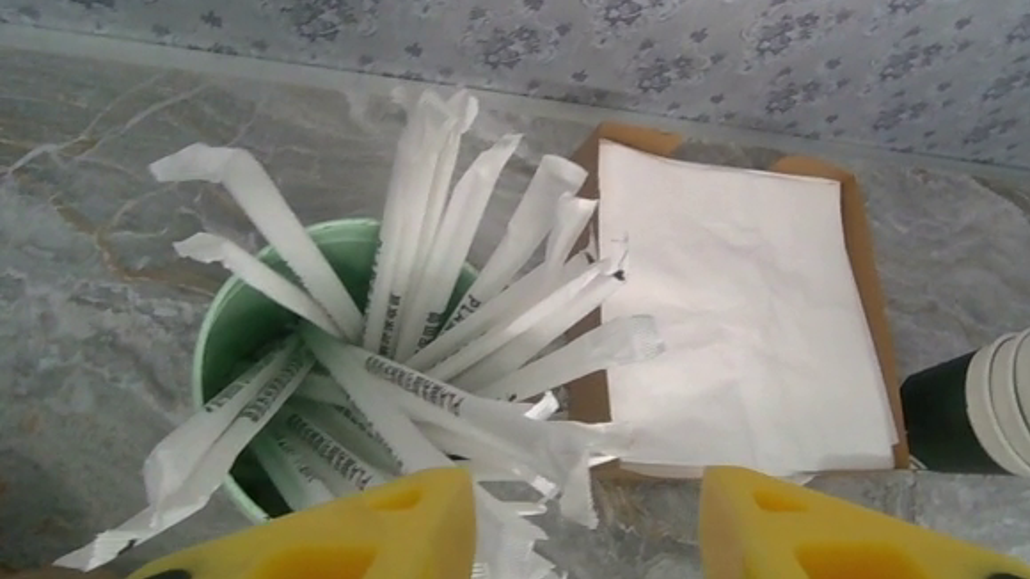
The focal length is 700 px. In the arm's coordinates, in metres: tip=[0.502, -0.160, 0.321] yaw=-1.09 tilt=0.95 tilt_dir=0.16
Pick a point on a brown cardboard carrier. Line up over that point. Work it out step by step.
Brown cardboard carrier: pixel (590, 405)
Spot straight below the gripper: (343, 547)
Error right in the picture ≈ 0.117 m
Error up in the picture ≈ 0.073 m
Picture right, in the arm's axes = (cos(yaw), sin(yaw)) = (cos(-1.09), sin(-1.09)) = (0.462, -0.887)
Picture up, in the arm's axes = (-sin(yaw), cos(yaw)) = (0.887, 0.462)
Move = error right · picture right + error up · picture up = 0.117 · (0.462, -0.887) + 0.073 · (0.887, 0.462) = (0.119, -0.070) m
New position = tip + move = (0.502, -0.160) + (0.119, -0.070) = (0.621, -0.230) m
Distance to move = √(0.119² + (-0.070)²) = 0.138 m
Lined up before the move (within 0.02 m)? 0.138 ≥ 0.02, so no
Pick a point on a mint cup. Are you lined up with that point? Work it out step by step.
Mint cup: pixel (242, 322)
Spot straight below the gripper: (343, 547)
Error right in the picture ≈ -0.058 m
Error up in the picture ≈ 0.072 m
Picture right, in the arm's axes = (cos(yaw), sin(yaw)) = (cos(-1.09), sin(-1.09)) = (0.462, -0.887)
Picture up, in the arm's axes = (-sin(yaw), cos(yaw)) = (0.887, 0.462)
Move = error right · picture right + error up · picture up = -0.058 · (0.462, -0.887) + 0.072 · (0.887, 0.462) = (0.037, 0.085) m
New position = tip + move = (0.502, -0.160) + (0.037, 0.085) = (0.539, -0.075) m
Distance to move = √(0.037² + 0.085²) = 0.093 m
Lined up (within 0.02 m)? 0.093 ≥ 0.02, so no
